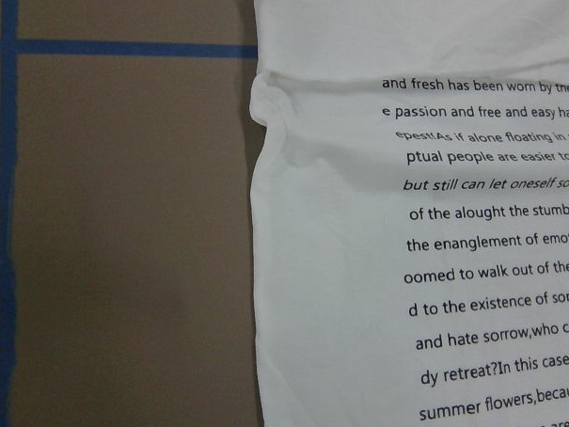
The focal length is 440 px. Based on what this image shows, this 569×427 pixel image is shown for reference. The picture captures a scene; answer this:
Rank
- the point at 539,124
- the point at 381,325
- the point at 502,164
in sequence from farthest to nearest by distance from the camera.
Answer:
the point at 539,124, the point at 502,164, the point at 381,325

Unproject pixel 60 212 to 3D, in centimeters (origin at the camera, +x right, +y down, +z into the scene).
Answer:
(-13.3, -0.1, 25.9)

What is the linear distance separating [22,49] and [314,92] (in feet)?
0.62

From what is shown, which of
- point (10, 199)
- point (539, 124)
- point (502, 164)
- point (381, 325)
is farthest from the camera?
point (539, 124)

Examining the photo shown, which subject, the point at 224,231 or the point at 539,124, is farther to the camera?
the point at 539,124

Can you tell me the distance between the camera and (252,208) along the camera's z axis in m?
0.28

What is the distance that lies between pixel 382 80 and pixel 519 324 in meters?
0.20

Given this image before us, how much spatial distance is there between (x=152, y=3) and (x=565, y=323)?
37.3 cm

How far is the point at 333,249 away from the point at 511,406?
0.16m

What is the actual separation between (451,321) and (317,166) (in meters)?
0.14

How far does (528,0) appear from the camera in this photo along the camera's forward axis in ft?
1.23

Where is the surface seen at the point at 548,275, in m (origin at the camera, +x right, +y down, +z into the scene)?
(0.197, 0.046, 0.327)

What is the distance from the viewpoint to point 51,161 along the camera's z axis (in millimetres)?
263

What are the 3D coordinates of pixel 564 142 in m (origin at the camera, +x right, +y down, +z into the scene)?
(0.226, -0.057, 0.352)

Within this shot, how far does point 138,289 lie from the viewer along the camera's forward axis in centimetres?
26.2

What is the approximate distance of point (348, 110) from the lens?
0.31m

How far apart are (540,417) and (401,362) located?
0.11 meters

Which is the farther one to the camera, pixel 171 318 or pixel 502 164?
pixel 502 164

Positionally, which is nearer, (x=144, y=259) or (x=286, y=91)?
(x=144, y=259)

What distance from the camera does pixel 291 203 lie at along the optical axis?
0.29m

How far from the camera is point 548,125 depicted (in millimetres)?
355

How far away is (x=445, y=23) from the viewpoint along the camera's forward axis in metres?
0.35

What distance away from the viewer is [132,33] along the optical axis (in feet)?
0.95
